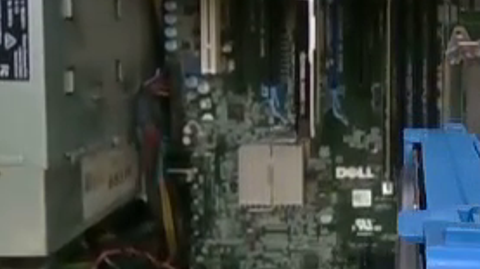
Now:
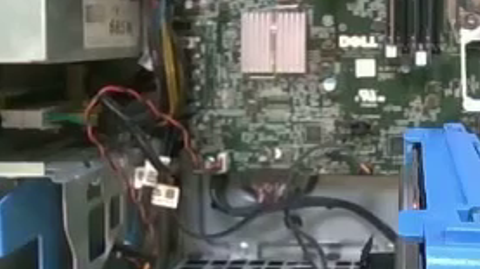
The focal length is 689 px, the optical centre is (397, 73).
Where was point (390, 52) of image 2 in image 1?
[386, 185]
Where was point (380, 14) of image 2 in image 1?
[376, 146]
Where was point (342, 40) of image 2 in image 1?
[339, 172]
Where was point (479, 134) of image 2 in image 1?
hidden
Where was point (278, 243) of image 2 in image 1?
out of view
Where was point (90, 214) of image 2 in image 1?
out of view
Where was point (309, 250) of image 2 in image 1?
out of view
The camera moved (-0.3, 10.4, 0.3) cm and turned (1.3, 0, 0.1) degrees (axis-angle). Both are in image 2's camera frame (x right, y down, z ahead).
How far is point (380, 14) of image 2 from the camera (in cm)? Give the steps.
In image 1: (376, 146)
Lens distortion: small
Without the rotation = (376, 146) rotated by (-1.3, 0, -0.1) degrees = (376, 162)
Parallax in y = 162 − 14 = 148 px
Pixels from centre = 162 − 73 = 89 px
Depth = (focal length × move down − pixels from centre × move ahead) ÷ parallax = (689 × 10.4 − 89 × 0.3) ÷ 148 = (7165.6 − 26.7) ÷ 148 = 7138.9 ÷ 148 = 48.2 cm
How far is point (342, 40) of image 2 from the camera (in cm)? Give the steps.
In image 1: (339, 172)
Lens distortion: small
Without the rotation = (339, 172) rotated by (-1.3, 0, -0.1) degrees = (339, 188)
Parallax in y = 188 − 40 = 148 px
Pixels from centre = 188 − 73 = 115 px
Depth = (focal length × move down − pixels from centre × move ahead) ÷ parallax = (689 × 10.4 − 115 × 0.3) ÷ 148 = (7165.6 − 34.5) ÷ 148 = 7131.1 ÷ 148 = 48.2 cm
